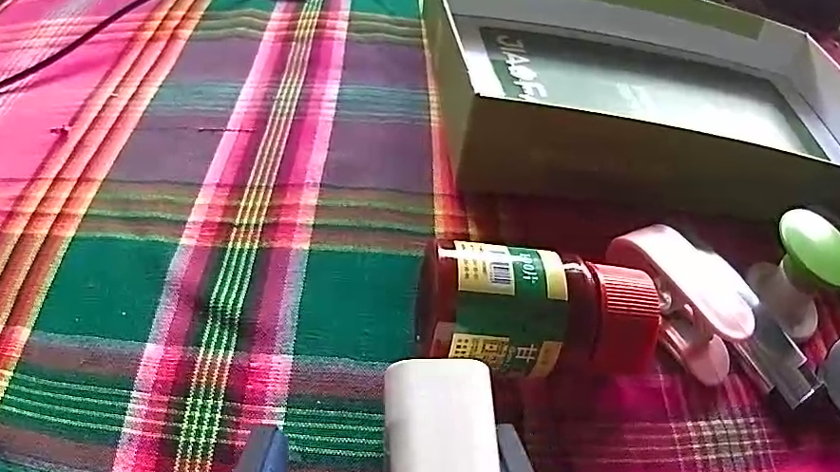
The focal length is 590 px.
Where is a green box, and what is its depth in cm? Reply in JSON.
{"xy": [578, 84], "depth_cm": 24.3}
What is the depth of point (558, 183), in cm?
18.3
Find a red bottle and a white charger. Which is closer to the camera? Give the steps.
Red bottle: pixel (509, 307), depth: about 12.4 cm
White charger: pixel (440, 414), depth: about 10.3 cm
Depths: 10.3 < 12.4
Closer to the camera: white charger
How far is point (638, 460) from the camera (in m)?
0.132
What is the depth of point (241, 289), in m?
0.159
